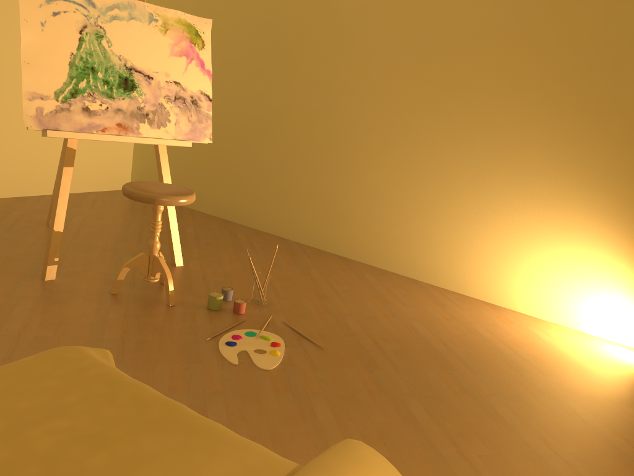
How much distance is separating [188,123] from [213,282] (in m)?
0.93

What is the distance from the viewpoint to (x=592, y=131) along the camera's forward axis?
320 centimetres

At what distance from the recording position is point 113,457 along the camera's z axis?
973mm

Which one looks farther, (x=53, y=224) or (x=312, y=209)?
(x=312, y=209)

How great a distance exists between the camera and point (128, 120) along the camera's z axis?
9.57ft

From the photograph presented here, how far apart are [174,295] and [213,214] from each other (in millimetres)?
2043

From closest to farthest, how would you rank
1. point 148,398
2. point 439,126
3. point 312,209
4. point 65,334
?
point 148,398
point 65,334
point 439,126
point 312,209

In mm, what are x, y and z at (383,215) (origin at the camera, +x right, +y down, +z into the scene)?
(475, -161, 3921)

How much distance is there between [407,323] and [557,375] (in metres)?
0.78

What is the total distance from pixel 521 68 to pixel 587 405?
1996mm

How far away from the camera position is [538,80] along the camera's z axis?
3309 mm

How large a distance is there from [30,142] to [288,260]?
2.21m

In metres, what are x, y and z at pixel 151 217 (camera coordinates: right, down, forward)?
(-1.29, -0.16, 4.28)

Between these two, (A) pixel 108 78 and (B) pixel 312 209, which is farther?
(B) pixel 312 209

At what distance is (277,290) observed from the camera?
125 inches

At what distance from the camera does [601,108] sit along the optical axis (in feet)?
10.4

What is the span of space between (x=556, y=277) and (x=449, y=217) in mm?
761

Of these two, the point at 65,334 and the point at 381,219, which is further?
the point at 381,219

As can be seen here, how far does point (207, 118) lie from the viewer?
3.26 m

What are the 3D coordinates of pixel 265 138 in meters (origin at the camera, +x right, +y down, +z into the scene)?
(-0.40, -0.78, 4.33)

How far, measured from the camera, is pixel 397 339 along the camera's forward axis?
9.12 ft

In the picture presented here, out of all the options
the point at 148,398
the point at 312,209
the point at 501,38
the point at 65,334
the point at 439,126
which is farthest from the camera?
the point at 312,209

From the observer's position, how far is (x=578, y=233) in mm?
3310
